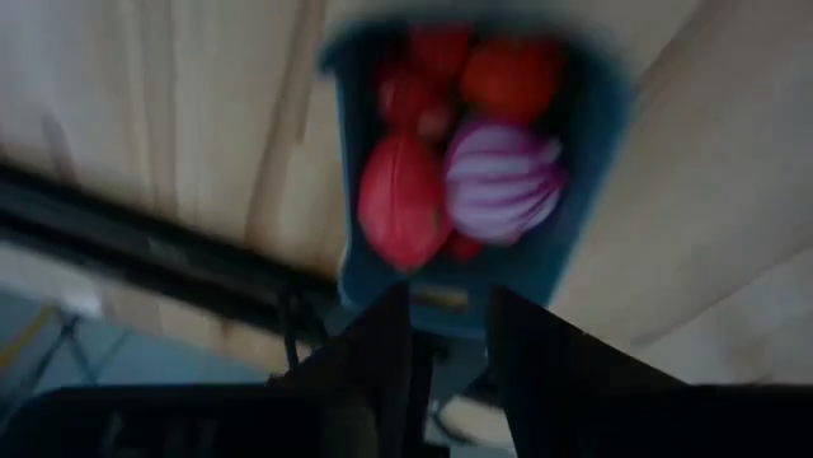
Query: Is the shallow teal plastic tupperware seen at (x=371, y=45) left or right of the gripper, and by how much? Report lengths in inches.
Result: 1.0 in to the left
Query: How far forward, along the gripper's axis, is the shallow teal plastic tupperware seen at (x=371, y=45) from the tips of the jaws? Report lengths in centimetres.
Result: 9.3 cm
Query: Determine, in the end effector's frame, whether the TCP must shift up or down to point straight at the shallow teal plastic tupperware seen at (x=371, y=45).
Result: up
